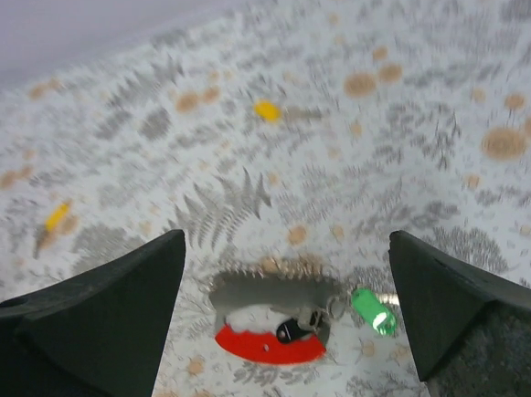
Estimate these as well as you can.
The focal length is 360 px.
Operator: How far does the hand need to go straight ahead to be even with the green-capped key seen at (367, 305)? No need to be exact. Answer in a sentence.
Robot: Ignoring sideways offset, the green-capped key seen at (367, 305) is ahead of the fingertips along the gripper's axis by 5cm.
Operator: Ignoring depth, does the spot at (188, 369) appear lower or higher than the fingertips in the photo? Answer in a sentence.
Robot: The spot at (188, 369) is lower in the photo.
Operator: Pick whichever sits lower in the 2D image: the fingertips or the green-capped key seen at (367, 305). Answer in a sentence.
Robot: In the 2D image, the green-capped key seen at (367, 305) appears lower than the fingertips.
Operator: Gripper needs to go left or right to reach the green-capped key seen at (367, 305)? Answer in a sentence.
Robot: To reach the green-capped key seen at (367, 305), the hand has to go right.
